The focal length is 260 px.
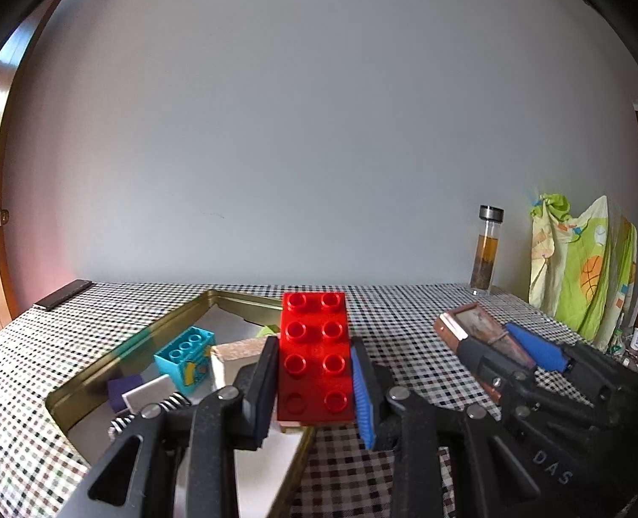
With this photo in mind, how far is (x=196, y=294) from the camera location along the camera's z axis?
1.501 ft

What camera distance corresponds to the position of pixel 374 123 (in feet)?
1.614

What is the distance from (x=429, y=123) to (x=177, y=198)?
58.5cm

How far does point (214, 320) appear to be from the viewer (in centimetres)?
33.1

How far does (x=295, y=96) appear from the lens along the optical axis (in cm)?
46.2

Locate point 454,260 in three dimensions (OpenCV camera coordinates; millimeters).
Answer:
(343, 0, 590)

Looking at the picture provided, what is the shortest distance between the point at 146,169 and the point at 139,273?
24.4cm

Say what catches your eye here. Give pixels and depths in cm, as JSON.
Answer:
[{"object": "teal brick", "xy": [185, 360], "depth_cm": 19.5}, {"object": "gold tin tray", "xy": [130, 349], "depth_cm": 20.0}, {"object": "red eight-stud brick", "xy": [314, 353], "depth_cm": 10.5}]

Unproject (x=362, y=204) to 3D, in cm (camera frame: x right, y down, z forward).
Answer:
(9.0, -11.4, 53.2)

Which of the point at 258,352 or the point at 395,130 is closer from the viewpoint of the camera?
the point at 258,352

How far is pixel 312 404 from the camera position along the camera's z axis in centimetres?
9.1

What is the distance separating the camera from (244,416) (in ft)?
0.217

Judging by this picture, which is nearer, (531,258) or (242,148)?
(242,148)

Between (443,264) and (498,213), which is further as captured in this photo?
(443,264)

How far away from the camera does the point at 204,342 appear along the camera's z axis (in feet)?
0.742

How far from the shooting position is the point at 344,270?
56.2cm

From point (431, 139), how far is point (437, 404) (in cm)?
53.7

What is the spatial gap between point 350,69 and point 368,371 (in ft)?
1.940
